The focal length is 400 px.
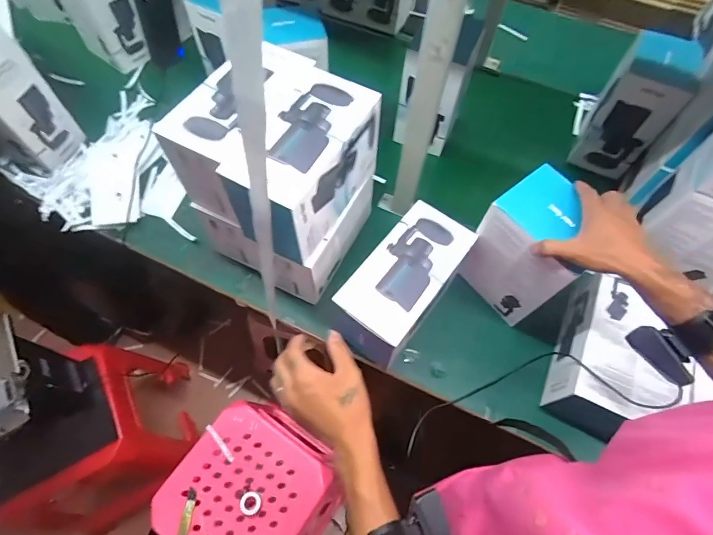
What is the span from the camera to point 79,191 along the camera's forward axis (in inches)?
31.80

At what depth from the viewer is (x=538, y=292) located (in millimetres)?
586

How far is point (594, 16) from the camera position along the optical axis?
40.71 inches

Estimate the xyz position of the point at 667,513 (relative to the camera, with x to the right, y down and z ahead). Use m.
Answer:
(0.171, 0.136, 0.221)

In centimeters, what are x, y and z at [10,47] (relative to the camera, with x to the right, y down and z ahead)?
(-59.2, -37.6, 68.5)

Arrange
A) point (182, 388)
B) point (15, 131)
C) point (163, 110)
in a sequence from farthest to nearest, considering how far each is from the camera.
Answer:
point (182, 388) → point (163, 110) → point (15, 131)

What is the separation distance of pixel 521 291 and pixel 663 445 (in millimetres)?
339

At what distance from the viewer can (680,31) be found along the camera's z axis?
3.381 ft

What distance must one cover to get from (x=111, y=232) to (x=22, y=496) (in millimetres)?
547

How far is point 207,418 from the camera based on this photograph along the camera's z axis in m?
1.35

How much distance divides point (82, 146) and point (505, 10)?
3.475ft

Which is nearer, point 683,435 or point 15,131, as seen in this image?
point 683,435

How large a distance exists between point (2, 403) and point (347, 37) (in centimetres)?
110.8

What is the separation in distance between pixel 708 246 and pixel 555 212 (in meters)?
0.26

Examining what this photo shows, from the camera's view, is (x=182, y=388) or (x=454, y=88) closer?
(x=454, y=88)

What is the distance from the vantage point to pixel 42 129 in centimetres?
78.5

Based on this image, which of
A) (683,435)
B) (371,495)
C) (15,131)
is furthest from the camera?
(15,131)

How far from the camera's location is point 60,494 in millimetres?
826

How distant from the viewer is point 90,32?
94.5 centimetres

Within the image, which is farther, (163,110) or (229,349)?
(229,349)

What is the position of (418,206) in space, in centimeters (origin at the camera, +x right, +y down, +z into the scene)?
(10.0, -9.9, 64.9)

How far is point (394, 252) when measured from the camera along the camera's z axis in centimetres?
61.2

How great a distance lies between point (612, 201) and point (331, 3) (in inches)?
35.51
